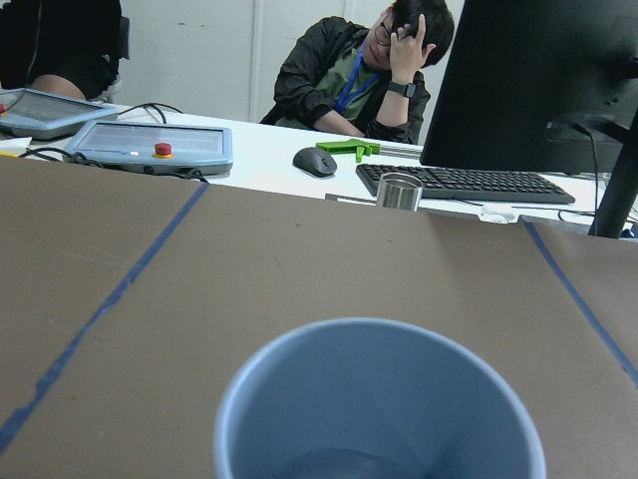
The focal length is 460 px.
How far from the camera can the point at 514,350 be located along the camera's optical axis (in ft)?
1.18

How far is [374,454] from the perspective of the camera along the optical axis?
0.696ft

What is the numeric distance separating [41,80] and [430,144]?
1205mm

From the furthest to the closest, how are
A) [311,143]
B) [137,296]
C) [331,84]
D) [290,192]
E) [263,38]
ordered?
[263,38]
[331,84]
[311,143]
[290,192]
[137,296]

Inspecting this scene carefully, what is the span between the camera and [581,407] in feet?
1.03

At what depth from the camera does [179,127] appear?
39.40 inches

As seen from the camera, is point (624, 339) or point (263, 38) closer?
point (624, 339)

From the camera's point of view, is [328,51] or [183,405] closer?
[183,405]

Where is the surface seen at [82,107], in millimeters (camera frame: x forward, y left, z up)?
(1053, 544, 299)

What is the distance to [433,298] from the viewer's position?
0.41 metres

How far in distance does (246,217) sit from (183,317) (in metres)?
0.18

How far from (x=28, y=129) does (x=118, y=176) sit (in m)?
0.48

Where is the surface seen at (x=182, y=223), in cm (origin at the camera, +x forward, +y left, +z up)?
(47.7, 14.2, 1.5)

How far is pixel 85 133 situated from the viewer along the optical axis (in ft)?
2.93

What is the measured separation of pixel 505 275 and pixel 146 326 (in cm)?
33.7

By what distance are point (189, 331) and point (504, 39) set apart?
0.49m

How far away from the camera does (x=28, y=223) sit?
439mm

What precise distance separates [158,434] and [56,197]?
13.42 inches

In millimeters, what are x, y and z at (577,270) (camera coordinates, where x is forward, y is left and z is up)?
(489, -273, -35)

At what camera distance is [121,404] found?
27.0 centimetres

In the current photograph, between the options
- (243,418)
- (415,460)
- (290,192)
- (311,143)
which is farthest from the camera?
(311,143)

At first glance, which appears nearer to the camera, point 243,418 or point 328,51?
point 243,418

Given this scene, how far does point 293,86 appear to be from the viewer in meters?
1.37
